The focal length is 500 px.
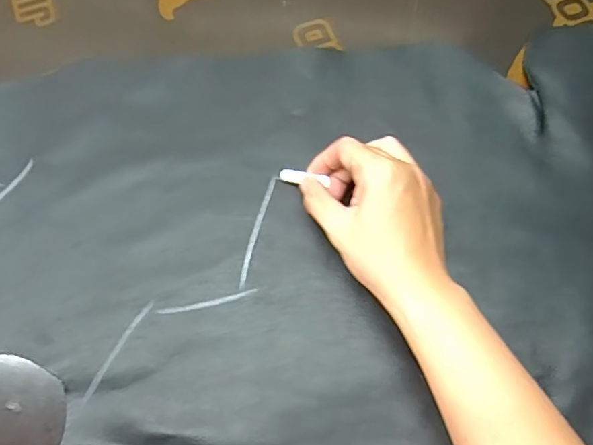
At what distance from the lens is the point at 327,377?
13.78 inches

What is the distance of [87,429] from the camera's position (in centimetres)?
34.3

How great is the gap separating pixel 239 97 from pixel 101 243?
0.168 metres

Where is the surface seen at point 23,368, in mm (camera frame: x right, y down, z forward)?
(-195, 104, 358)

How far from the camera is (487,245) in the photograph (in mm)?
385

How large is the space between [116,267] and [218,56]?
207mm

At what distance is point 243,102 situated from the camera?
434 millimetres

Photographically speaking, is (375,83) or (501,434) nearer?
(501,434)

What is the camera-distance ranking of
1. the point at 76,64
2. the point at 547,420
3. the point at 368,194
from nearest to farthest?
the point at 547,420 → the point at 368,194 → the point at 76,64

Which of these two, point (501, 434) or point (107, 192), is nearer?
point (501, 434)

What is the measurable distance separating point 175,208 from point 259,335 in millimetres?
123

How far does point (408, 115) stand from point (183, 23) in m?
0.226

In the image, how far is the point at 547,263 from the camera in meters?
0.380

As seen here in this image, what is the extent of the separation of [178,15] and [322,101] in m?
0.166

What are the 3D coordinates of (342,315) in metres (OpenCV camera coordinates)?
(0.034, 0.068, 0.365)

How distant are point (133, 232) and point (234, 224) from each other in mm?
80

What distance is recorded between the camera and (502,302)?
0.371 m

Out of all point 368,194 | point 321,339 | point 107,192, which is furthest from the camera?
point 107,192

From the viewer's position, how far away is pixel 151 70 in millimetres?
445

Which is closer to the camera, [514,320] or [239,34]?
[514,320]

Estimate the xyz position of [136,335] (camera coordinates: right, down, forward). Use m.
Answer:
(-0.117, 0.082, 0.366)

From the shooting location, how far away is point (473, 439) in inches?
11.13

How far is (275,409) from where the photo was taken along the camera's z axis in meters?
0.344
